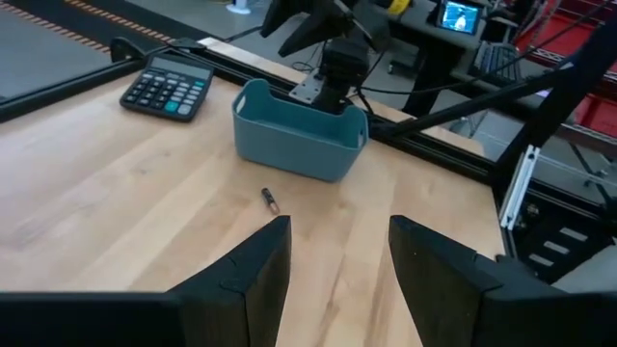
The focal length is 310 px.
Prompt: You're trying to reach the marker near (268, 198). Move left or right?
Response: left

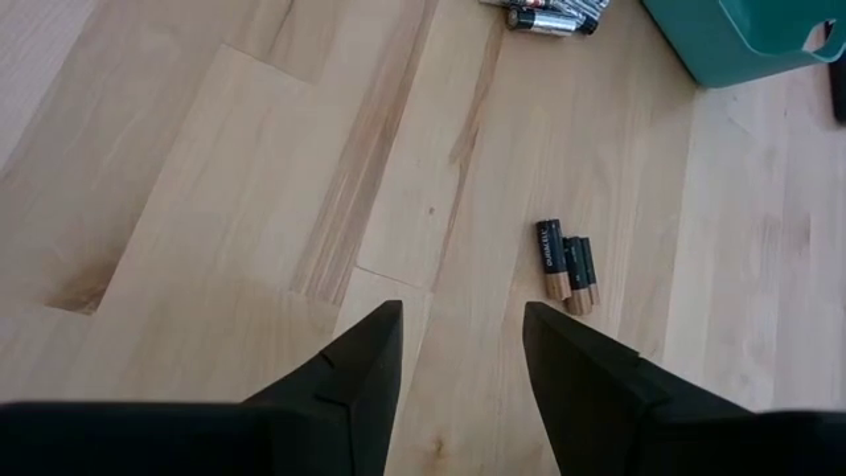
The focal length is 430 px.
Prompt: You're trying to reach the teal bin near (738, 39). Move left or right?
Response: right

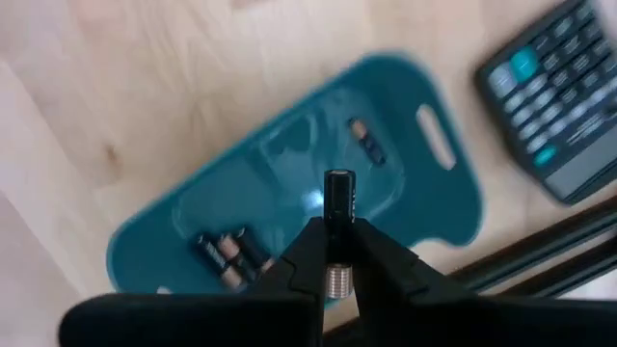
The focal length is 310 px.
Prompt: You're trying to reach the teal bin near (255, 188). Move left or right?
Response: left

